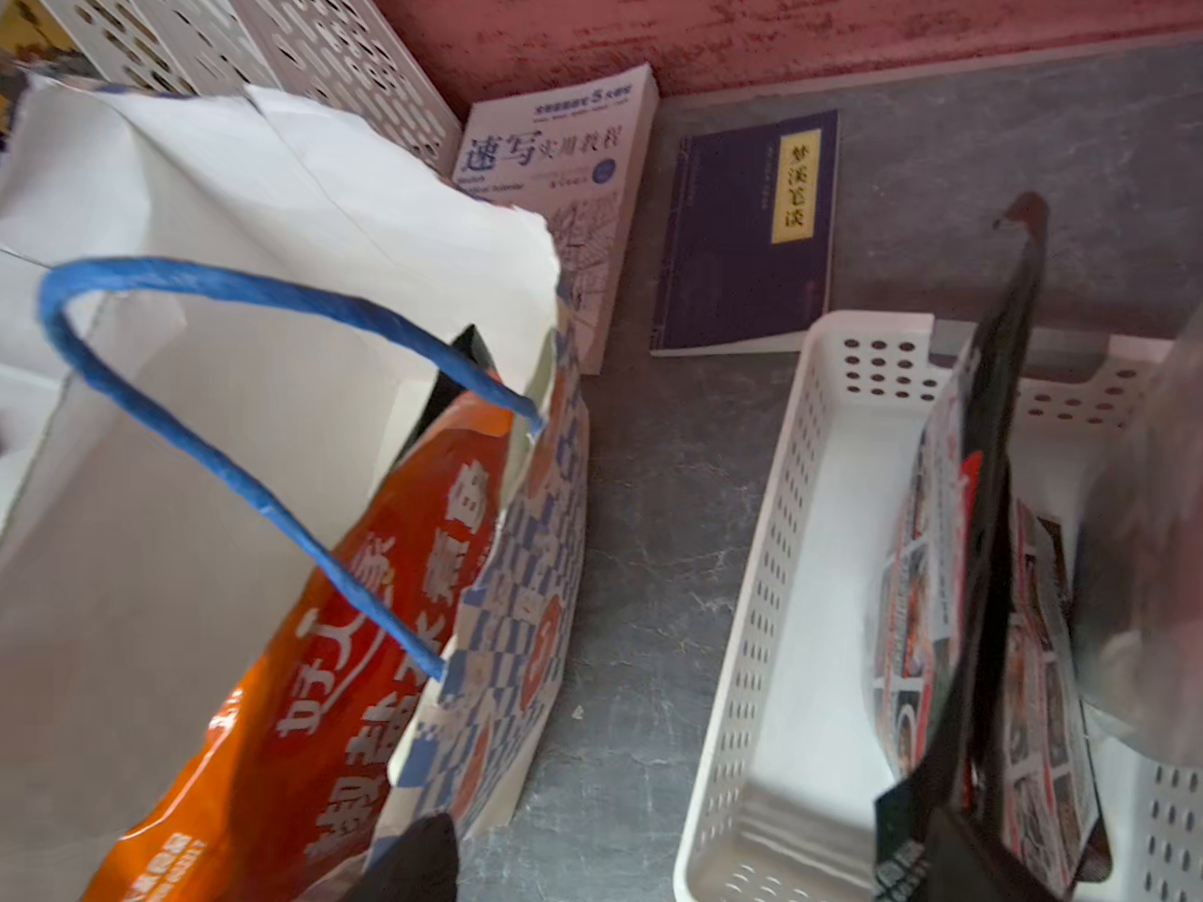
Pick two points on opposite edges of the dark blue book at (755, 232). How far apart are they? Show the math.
True size ≈ 13.1 cm
Edges: (667, 227), (832, 238)
Size in the image = √((832 − 667)² + (238 − 227)²) = 165 px
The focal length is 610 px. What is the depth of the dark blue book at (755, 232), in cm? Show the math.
Distance = focal length × true size ÷ size in the image = 610 × 13.1 ÷ 165 = 48.4 cm
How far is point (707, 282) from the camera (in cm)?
46.0
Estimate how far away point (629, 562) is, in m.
0.425
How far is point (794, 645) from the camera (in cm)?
37.5
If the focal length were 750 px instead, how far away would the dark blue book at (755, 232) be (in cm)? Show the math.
Distance = focal length × true size ÷ size in the image = 750 × 13.1 ÷ 165 = 59.5 cm
